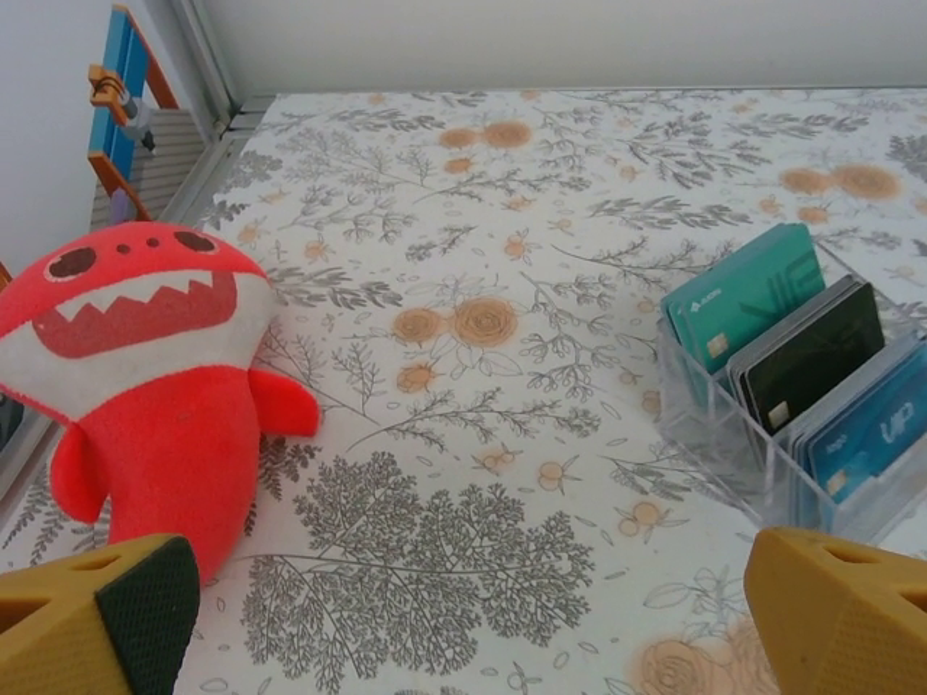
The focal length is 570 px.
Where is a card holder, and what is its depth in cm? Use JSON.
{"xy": [748, 469], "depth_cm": 24.6}
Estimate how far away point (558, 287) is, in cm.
35.9
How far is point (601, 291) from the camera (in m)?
0.354
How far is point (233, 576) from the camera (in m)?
0.263
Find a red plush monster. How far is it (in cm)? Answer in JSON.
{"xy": [133, 329], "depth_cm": 25.1}
